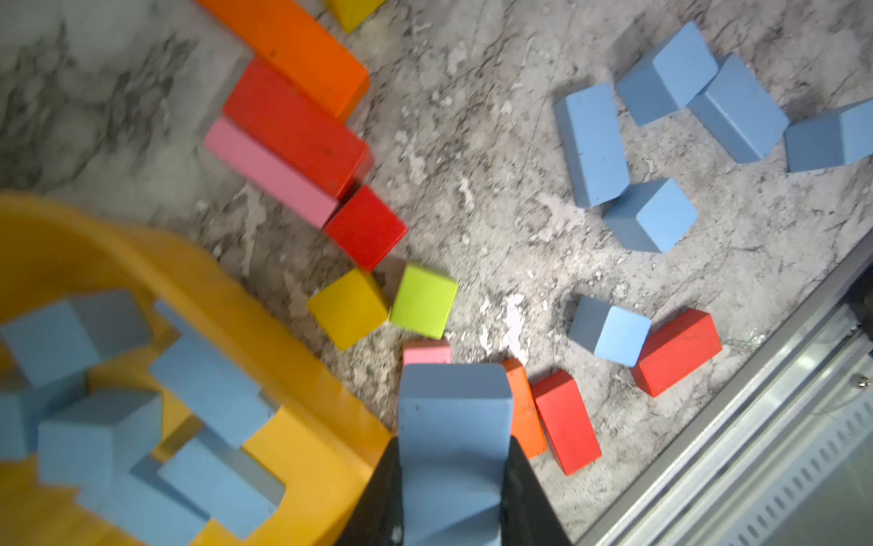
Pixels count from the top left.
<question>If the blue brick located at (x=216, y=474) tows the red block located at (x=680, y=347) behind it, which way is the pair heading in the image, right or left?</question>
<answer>Left.</answer>
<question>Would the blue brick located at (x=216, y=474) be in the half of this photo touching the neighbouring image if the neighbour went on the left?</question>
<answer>Yes.</answer>
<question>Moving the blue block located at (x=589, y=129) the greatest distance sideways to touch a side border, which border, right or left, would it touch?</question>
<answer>Left.</answer>
